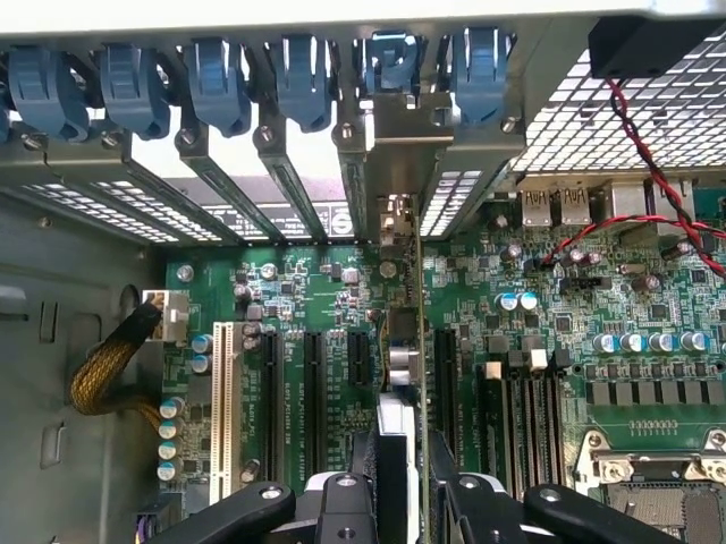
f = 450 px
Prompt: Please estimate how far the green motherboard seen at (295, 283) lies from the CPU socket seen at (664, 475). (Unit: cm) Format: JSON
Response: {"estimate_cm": 19.2}

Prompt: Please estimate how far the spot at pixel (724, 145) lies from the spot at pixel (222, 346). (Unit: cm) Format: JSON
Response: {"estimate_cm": 21.7}

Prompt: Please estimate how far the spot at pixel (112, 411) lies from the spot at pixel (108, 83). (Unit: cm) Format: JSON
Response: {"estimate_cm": 13.4}

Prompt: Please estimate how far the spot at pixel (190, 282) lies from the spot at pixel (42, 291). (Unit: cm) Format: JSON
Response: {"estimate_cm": 7.5}

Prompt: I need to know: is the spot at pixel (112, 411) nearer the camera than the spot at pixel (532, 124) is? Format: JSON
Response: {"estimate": false}

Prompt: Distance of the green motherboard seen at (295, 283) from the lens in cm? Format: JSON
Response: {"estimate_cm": 22.0}

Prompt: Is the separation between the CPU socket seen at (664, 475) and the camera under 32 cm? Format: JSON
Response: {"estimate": true}

